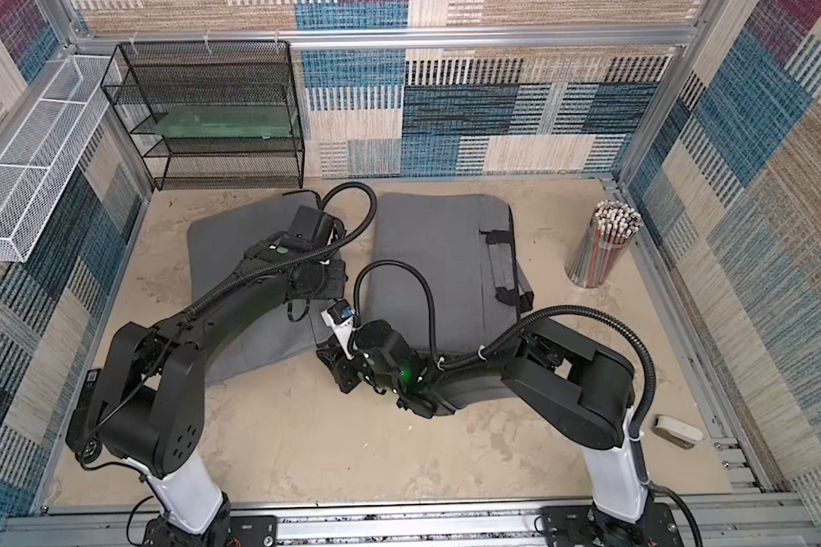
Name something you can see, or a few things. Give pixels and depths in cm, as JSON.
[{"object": "black wire mesh shelf", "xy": [204, 114], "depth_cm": 99.6}, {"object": "green tray on shelf", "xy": [227, 122], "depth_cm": 95.1}, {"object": "cup of pencils", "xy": [612, 225], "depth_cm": 90.0}, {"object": "white eraser block", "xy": [682, 434], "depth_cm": 81.5}]
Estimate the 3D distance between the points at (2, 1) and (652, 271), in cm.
131.5
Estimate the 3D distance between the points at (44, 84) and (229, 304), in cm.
59.9
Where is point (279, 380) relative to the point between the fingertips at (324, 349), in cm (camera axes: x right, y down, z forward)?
-8.2, 5.6, -0.8
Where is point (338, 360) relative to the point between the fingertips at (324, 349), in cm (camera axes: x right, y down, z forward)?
3.3, -0.6, -10.0
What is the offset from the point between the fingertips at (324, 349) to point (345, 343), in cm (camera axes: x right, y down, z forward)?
4.5, -3.6, -10.8
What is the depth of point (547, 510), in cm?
77.2
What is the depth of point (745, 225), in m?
0.876
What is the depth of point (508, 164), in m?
1.256
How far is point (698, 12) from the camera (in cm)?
94.1
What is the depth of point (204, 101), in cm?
108.7
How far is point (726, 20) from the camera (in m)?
0.914
